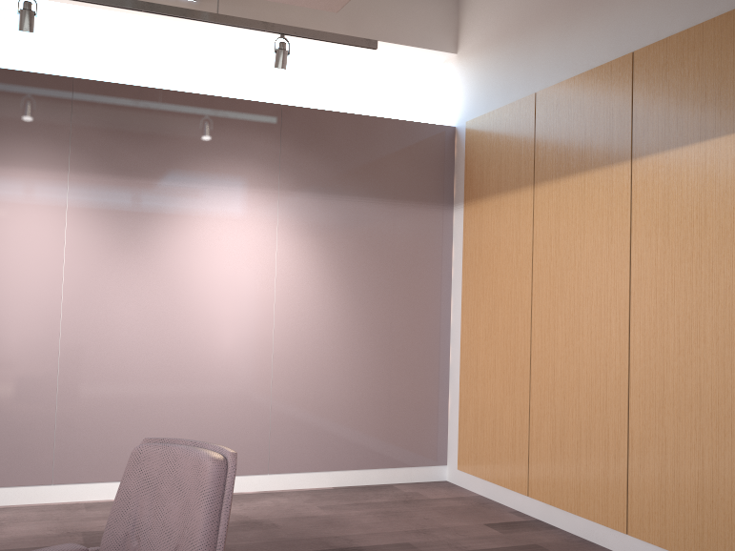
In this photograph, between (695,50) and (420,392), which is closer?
(695,50)

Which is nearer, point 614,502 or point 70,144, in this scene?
point 614,502

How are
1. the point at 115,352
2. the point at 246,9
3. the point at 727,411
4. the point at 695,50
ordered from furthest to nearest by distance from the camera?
the point at 246,9 > the point at 115,352 > the point at 695,50 > the point at 727,411

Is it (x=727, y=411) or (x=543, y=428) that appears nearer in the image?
(x=727, y=411)

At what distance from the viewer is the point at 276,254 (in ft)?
21.9

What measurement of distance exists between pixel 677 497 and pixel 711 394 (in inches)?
25.0

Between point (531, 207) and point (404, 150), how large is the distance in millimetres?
1458

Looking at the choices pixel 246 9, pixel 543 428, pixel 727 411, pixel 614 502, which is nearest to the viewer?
pixel 727 411

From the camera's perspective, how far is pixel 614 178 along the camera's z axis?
5228 mm

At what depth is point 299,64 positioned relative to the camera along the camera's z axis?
716 cm

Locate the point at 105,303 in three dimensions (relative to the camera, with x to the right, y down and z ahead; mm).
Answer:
(-1903, 203, 6212)

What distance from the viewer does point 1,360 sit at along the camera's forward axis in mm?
5949

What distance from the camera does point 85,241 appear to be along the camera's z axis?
6173 mm

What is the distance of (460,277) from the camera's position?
710cm

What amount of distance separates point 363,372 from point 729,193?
345 cm

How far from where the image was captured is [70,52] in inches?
256

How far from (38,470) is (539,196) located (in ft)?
13.2

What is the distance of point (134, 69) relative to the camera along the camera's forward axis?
6.66 m

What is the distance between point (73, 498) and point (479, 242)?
141 inches

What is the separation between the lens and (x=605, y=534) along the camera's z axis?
5171 mm

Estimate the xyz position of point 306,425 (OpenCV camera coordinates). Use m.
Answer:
(-0.48, 1.19, 6.73)

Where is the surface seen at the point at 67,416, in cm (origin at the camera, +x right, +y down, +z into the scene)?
(-213, 100, 609)

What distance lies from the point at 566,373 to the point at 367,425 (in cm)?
195
